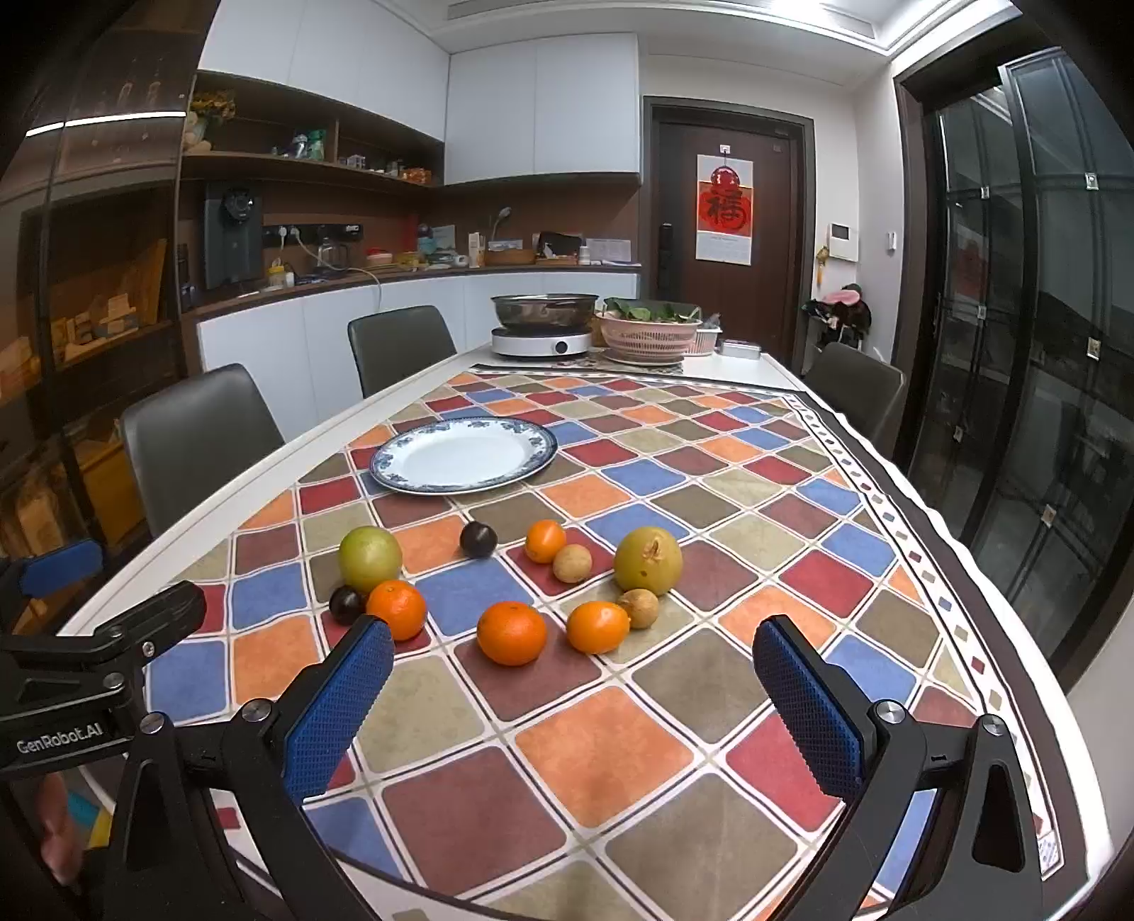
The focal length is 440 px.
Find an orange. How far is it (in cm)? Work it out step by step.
Pixel: (509, 631)
Edges: (477, 633), (546, 633)
Apparent span = 546 - 477 = 69 px
True span ≈ 3.8 cm
Distance = focal length * true span / apparent span = 440 * 3.8 / 69 = 24.2 cm
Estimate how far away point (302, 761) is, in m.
0.056
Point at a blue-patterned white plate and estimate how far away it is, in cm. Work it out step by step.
Pixel: (454, 455)
Edges: (369, 468), (556, 443)
Apparent span = sqrt((556 - 369)^2 + (468 - 443)^2) = 189 px
True span ≈ 21.4 cm
Distance = focal length * true span / apparent span = 440 * 21.4 / 189 = 49.8 cm
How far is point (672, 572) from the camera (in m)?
0.275
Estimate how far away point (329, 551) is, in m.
0.329
